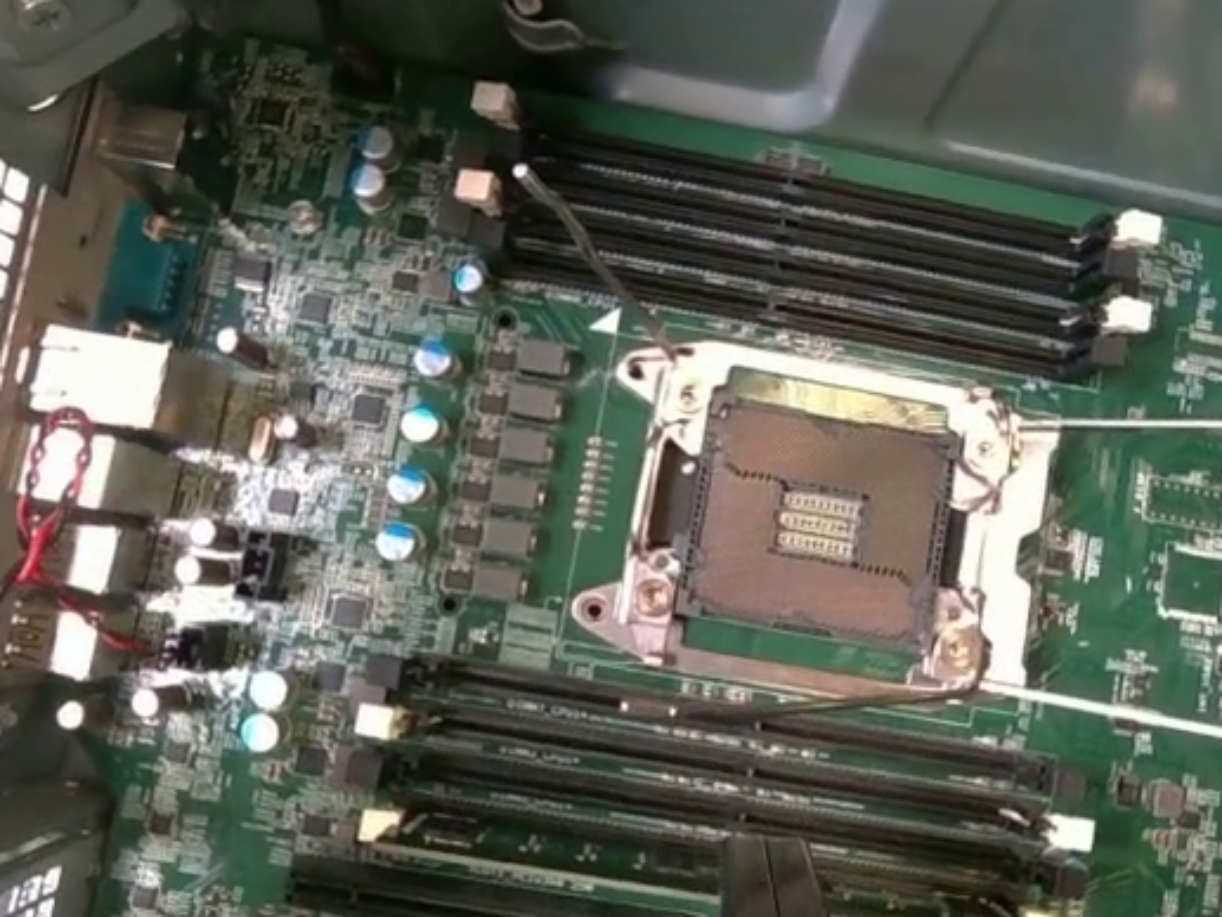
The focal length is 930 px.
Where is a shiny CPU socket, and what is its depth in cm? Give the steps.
Location: (802, 514)
Edges: (789, 685), (846, 362)
Span in the image = sqrt((846 - 789)**2 + (685 - 362)**2) = 328 px
Physical span ~ 7.7 cm
Depth = focal length * physical span / span in the image = 930 * 7.7 / 328 = 21.8 cm
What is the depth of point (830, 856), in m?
0.209
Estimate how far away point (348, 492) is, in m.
0.211
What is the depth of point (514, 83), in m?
0.222
